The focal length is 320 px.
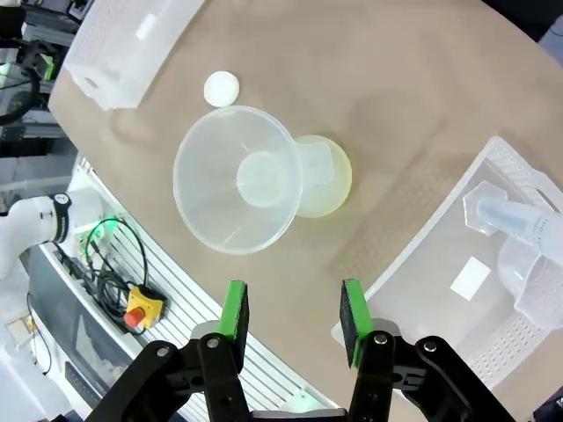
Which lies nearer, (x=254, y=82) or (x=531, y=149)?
(x=531, y=149)

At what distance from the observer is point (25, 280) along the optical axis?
2.00m

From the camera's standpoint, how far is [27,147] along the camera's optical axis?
1686mm

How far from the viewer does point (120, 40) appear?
19.84 inches

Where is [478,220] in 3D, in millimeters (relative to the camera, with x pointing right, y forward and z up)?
(241, 343, -6)

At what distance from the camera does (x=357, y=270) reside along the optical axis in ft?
1.33

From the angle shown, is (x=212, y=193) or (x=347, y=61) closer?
(x=212, y=193)

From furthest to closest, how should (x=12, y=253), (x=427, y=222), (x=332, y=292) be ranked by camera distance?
(x=12, y=253) > (x=332, y=292) > (x=427, y=222)

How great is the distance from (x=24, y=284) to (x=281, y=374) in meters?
2.55

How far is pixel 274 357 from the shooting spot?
62.3 cm

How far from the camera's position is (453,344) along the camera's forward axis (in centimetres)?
36.9

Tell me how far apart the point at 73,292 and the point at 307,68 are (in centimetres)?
84.7

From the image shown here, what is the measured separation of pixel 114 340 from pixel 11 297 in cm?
212.1

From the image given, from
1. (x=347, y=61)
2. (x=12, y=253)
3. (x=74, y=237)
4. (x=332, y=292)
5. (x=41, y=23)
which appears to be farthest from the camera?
(x=41, y=23)

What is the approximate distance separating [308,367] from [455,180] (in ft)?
1.10

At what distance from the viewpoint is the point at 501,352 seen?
315mm

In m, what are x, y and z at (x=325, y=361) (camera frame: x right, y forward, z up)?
(0.064, 0.435, -0.217)

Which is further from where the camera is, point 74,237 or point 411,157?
point 74,237

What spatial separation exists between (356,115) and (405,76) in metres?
0.08

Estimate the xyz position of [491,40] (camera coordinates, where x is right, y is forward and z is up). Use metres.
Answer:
(0.268, 0.302, 0.225)

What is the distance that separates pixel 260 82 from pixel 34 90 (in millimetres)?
422

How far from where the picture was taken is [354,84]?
375 millimetres

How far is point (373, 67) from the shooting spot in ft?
1.19
